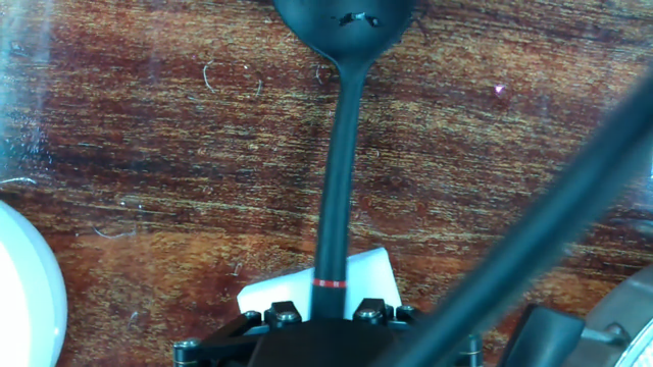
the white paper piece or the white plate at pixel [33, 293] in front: white plate
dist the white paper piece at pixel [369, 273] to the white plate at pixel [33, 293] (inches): 7.5
